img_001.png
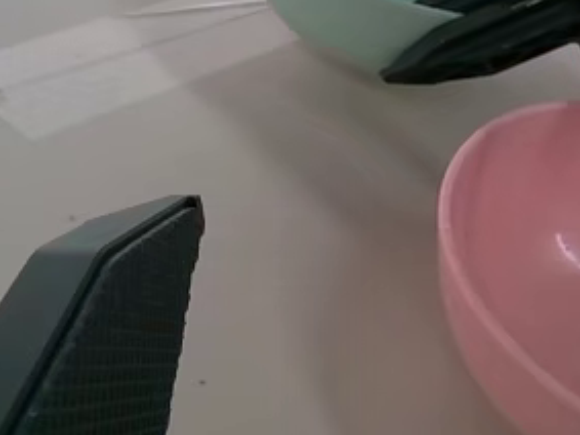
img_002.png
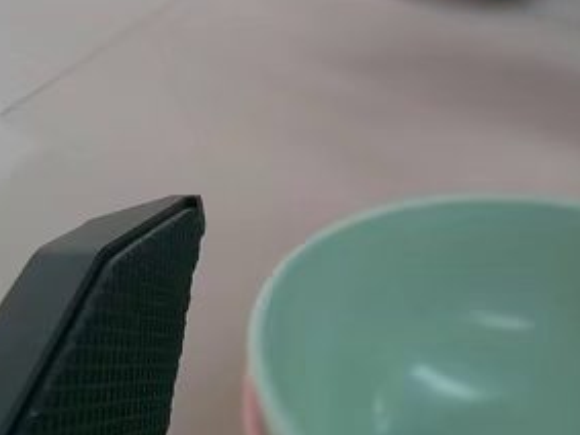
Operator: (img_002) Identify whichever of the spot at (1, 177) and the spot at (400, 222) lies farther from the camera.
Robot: spot at (1, 177)
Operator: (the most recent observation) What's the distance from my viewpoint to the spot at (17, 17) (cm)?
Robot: 40.5
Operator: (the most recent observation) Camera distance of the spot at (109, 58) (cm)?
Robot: 37.9
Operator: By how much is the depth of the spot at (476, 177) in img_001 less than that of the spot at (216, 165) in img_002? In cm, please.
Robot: 6.8
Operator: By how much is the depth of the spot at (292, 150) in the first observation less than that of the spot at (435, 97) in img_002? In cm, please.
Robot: 5.1
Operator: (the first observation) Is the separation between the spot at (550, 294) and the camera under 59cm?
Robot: yep
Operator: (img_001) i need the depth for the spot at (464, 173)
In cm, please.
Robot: 24.2
